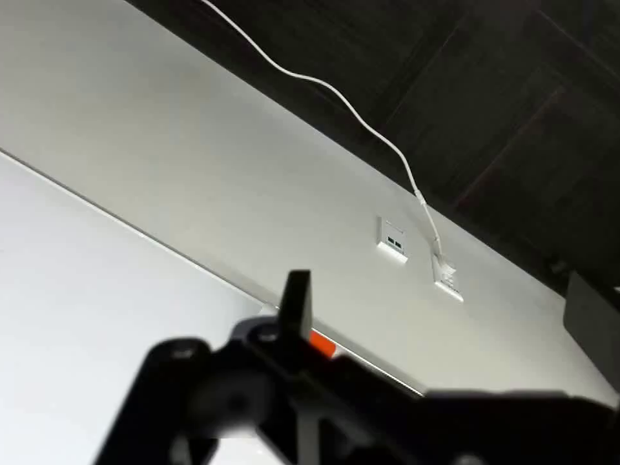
Question: Next: the surface at (533,365) or the surface at (138,200), which is closer to the camera?
Answer: The surface at (138,200).

Question: Report the depth value at the surface at (619,22). (in meters) No need to be exact.
Answer: 0.97 metres.

Question: What depth does the camera see the surface at (81,198) at, in meters? No need to be exact.
Answer: 0.55 metres.

Question: Tell me the distance from the viewpoint to the surface at (285,145). (in meters) No need to be exact.
Answer: 0.96 metres.

Question: What is the depth value of the surface at (596,20), in meters? No need to be exact.
Answer: 0.97 metres.

Question: Estimate the distance from the camera to the surface at (137,167). (in meters) No need to be exact.
Answer: 0.64 metres.

